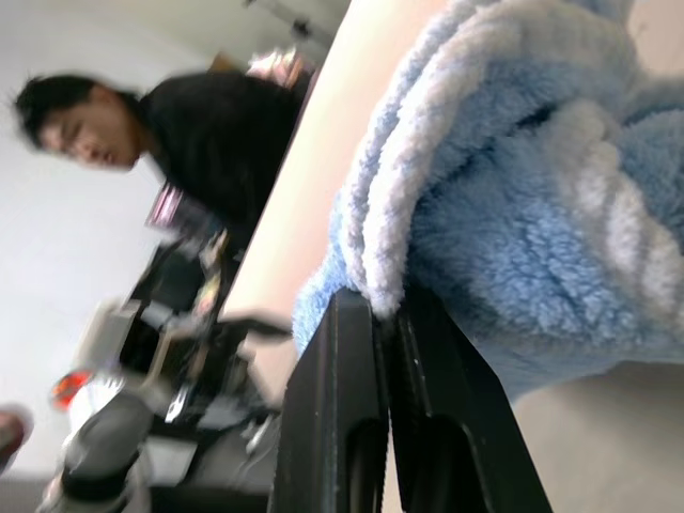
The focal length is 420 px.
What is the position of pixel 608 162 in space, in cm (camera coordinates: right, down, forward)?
(4.5, -1.5, 6.9)

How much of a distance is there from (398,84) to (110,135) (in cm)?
100.1

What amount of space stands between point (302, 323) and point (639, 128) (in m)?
0.09

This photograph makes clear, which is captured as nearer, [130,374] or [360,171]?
[360,171]

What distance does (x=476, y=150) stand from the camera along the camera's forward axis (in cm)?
7.4

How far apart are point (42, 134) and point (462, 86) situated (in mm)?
1073

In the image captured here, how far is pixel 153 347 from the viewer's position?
27.3cm

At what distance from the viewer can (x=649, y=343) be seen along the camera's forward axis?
6.4cm

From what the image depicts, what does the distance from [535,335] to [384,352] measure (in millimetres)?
26

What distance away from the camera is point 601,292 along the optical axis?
0.208ft

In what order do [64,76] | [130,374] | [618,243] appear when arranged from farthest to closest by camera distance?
[64,76]
[130,374]
[618,243]

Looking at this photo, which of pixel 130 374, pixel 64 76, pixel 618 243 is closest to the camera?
pixel 618 243

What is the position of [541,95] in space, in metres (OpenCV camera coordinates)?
(0.035, -0.028, 0.072)

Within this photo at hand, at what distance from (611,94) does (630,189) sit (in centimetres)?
2.4

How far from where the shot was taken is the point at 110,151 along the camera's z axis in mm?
918

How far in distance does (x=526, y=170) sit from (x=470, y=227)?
1.3cm

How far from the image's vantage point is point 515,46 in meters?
0.07

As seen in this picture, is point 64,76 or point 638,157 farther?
point 64,76

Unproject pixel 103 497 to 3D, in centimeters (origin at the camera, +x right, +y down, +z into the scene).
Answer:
(-19.4, 20.1, 34.5)

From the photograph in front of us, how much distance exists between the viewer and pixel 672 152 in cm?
7.5

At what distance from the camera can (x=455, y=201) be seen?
7.7cm

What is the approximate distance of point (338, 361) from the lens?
0.06 meters

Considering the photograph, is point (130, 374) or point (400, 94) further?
point (130, 374)
